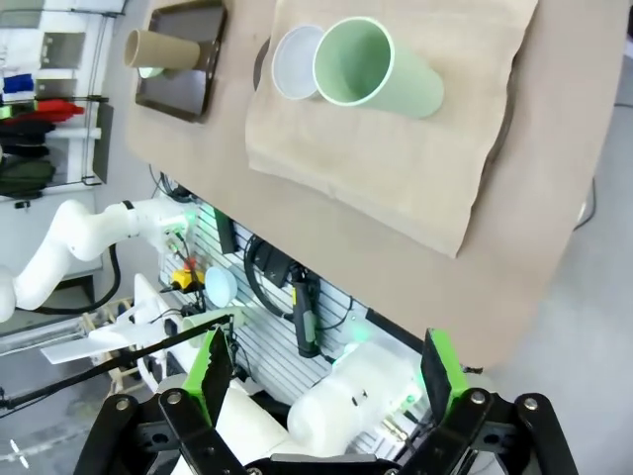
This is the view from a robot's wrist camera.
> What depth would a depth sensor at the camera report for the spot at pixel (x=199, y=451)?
approx. 0.073 m
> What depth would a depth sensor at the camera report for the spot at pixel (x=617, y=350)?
approx. 0.943 m
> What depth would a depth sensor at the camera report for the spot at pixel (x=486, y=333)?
approx. 0.419 m
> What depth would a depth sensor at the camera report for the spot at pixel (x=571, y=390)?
approx. 1.073 m
